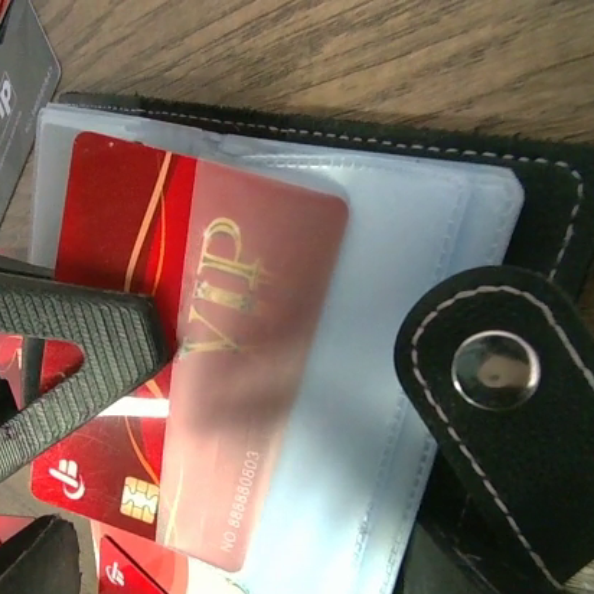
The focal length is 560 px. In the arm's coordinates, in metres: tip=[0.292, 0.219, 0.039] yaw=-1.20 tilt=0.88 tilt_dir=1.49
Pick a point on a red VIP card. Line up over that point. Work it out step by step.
Red VIP card: at (192, 361)
Where the gripper would land: (303, 523)
Offset right in the image ≈ -0.023 m
Offset up in the image ≈ 0.030 m
Image right, in the arm's axes = (cos(yaw), sin(yaw)) = (cos(-1.20), sin(-1.20)) = (0.362, -0.932)
Image up, in the arm's axes = (-sin(yaw), cos(yaw)) = (0.932, 0.362)
Move = offset right · image right + offset up · image up = -0.023 · (0.362, -0.932) + 0.030 · (0.932, 0.362) = (0.020, 0.032) m
Goal = tip + move = (0.292, 0.219) + (0.020, 0.032) = (0.312, 0.251) m
Distance to move = √(0.020² + 0.032²) = 0.038 m
Lined up before the move (within 0.02 m)? 0.038 ≥ 0.02, so no
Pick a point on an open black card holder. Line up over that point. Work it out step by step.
Open black card holder: at (552, 188)
Where the gripper would land: (303, 523)
Offset right in the image ≈ 0.039 m
Offset up in the image ≈ 0.058 m
Image right, in the arm's axes = (cos(yaw), sin(yaw)) = (cos(-1.20), sin(-1.20)) = (0.362, -0.932)
Image up, in the arm's axes = (-sin(yaw), cos(yaw)) = (0.932, 0.362)
Move = offset right · image right + offset up · image up = 0.039 · (0.362, -0.932) + 0.058 · (0.932, 0.362) = (0.068, -0.015) m
Goal = tip + move = (0.292, 0.219) + (0.068, -0.015) = (0.360, 0.204) m
Distance to move = √(0.068² + (-0.015)²) = 0.070 m
Lined up before the move (within 0.02 m)? 0.070 ≥ 0.02, so no
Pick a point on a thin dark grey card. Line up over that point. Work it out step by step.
Thin dark grey card: at (12, 101)
Where the gripper would land: (303, 523)
Offset right in the image ≈ -0.146 m
Offset up in the image ≈ 0.114 m
Image right, in the arm's axes = (cos(yaw), sin(yaw)) = (cos(-1.20), sin(-1.20)) = (0.362, -0.932)
Image up, in the arm's axes = (-sin(yaw), cos(yaw)) = (0.932, 0.362)
Move = offset right · image right + offset up · image up = -0.146 · (0.362, -0.932) + 0.114 · (0.932, 0.362) = (0.053, 0.177) m
Goal = tip + move = (0.292, 0.219) + (0.053, 0.177) = (0.345, 0.396) m
Distance to move = √(0.053² + 0.177²) = 0.185 m
Lined up before the move (within 0.02 m)? 0.185 ≥ 0.02, so no
